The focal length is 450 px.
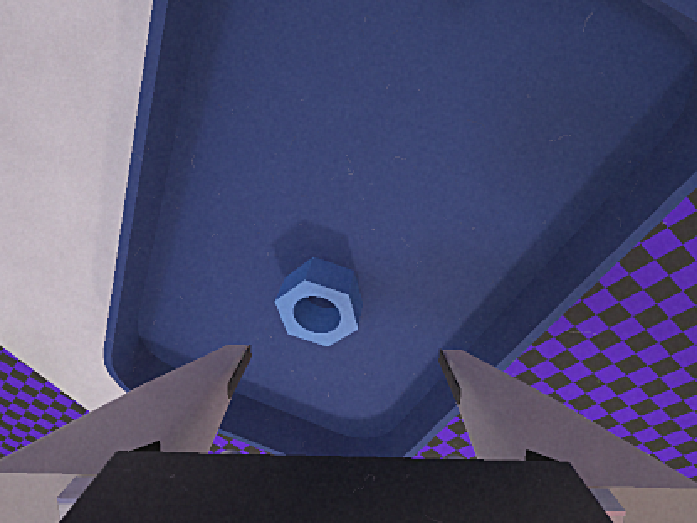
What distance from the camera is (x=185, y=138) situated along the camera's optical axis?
20.6 cm

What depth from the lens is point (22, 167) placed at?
23.2 cm

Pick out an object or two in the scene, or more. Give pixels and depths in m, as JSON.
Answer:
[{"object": "tray", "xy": [397, 137], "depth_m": 0.191}, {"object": "nut", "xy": [318, 316], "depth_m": 0.244}]

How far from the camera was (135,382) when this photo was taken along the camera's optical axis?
27.7 cm

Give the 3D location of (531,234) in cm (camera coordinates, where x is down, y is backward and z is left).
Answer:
(-1.2, -20.7, -8.4)

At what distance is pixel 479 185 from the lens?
0.650ft

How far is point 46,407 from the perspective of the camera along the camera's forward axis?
1.180 feet

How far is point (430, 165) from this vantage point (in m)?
0.20

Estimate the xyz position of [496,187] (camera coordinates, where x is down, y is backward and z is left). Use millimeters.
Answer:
(-32, -197, -64)

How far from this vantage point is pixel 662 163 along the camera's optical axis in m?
0.17

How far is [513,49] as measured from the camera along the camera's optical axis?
16.7 cm
